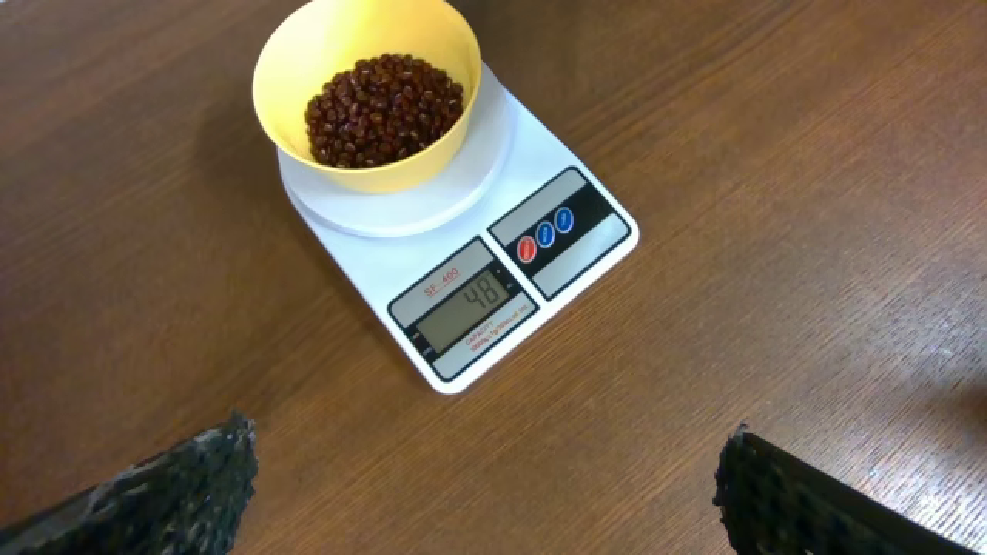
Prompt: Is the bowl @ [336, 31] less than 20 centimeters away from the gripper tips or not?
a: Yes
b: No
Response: b

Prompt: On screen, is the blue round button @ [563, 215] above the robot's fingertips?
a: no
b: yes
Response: b

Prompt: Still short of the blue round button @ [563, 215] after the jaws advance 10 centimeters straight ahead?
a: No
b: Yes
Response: b

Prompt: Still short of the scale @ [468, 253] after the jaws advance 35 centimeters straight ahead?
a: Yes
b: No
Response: b

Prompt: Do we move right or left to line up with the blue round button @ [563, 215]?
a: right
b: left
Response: a

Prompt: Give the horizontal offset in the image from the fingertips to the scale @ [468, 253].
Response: 1.5 centimeters to the left.

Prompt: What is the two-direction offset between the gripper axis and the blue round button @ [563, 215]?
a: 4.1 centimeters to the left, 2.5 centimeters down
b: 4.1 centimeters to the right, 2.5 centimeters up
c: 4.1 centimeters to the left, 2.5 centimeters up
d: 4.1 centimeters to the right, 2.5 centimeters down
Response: d

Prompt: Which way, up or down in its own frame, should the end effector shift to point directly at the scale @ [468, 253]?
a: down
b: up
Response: a

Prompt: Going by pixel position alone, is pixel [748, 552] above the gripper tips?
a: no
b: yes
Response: a

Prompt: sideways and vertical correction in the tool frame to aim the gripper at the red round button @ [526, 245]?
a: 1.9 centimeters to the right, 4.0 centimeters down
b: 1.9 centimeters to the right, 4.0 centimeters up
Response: a

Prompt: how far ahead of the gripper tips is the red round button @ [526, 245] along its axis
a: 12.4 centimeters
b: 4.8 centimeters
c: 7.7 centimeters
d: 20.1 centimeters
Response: d

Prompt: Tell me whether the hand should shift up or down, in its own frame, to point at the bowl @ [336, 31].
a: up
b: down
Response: a

